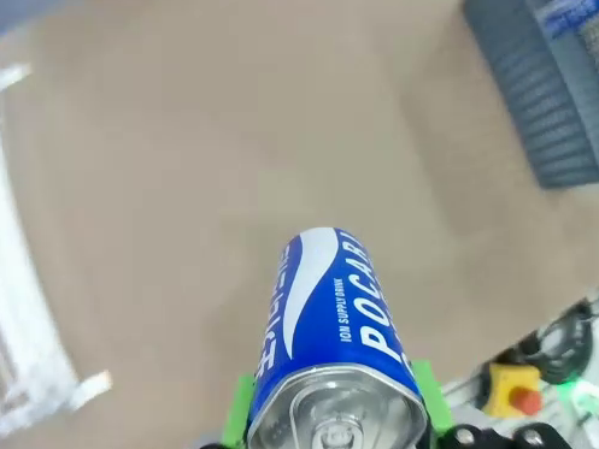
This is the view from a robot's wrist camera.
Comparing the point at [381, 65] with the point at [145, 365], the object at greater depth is the point at [381, 65].
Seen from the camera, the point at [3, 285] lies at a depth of 39.4 centimetres.
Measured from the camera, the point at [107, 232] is 42.2 centimetres away.
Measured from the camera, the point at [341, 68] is 47.4 centimetres away.
